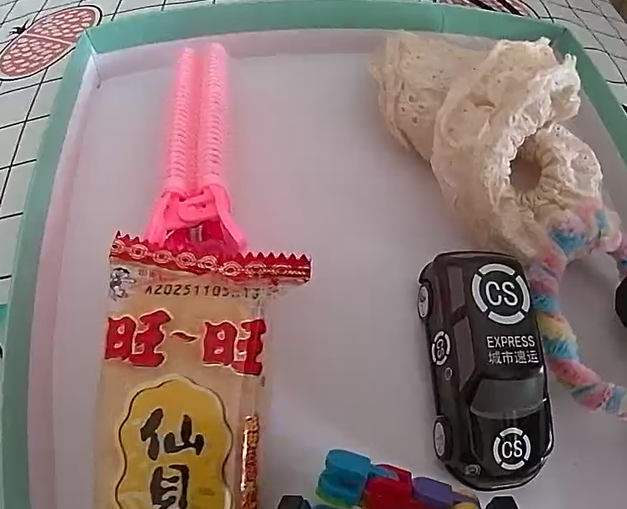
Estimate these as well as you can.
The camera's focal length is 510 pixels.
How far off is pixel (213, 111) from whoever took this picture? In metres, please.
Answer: 0.177
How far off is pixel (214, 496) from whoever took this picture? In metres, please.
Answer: 0.105
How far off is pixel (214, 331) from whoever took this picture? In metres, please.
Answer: 0.121
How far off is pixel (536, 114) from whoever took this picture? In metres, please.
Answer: 0.158
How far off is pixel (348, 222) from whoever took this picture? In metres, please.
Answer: 0.180
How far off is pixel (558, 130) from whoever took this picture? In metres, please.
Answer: 0.184
